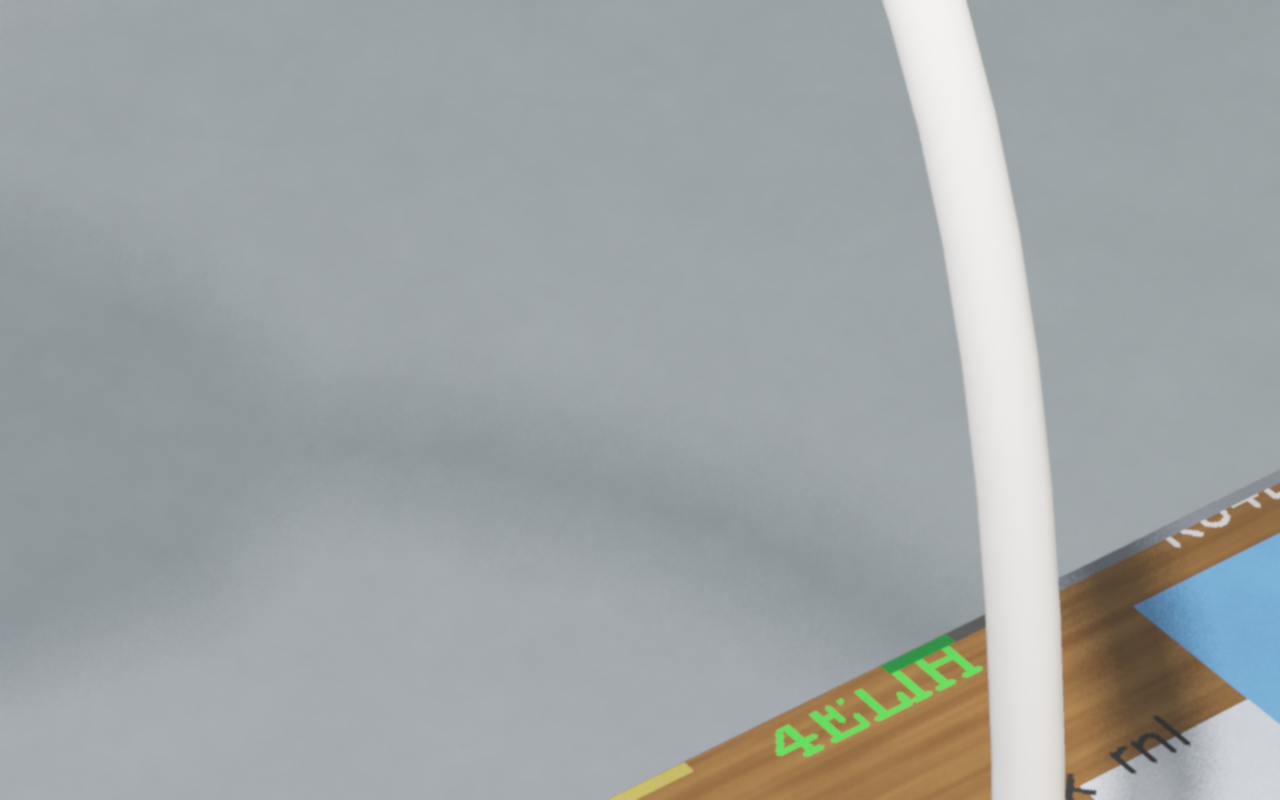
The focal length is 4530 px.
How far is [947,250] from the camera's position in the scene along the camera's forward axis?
714 millimetres

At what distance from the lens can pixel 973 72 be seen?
2.284 ft

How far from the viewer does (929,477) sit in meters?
2.01

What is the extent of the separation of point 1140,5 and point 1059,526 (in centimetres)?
42.6

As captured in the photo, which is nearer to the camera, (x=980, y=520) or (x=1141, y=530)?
(x=980, y=520)

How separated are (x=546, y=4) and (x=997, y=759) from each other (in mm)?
1568

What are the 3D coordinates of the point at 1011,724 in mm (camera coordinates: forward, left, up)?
(763, -63, -55)

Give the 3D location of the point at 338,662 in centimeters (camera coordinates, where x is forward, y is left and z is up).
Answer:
(191.1, 12.7, -11.1)

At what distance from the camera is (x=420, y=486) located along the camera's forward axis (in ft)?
6.58

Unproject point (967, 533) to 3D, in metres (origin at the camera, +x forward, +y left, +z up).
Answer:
(1.983, -0.143, -0.058)

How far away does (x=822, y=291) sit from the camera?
2.12 metres

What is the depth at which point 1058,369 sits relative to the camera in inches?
81.74

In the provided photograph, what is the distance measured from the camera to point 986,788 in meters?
0.96

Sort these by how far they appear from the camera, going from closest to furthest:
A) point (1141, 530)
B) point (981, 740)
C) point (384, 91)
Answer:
point (981, 740) → point (1141, 530) → point (384, 91)

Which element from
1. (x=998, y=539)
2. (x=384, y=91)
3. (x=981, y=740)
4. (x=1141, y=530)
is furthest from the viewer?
(x=384, y=91)

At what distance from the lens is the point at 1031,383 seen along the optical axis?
0.72m

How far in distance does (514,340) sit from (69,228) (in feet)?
0.75

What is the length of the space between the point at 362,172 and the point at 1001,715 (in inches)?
57.20

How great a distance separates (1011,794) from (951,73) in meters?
0.14

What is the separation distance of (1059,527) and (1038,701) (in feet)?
4.04

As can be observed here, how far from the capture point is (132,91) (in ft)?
7.37

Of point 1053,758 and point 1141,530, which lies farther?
point 1141,530

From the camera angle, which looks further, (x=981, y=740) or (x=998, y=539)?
(x=981, y=740)
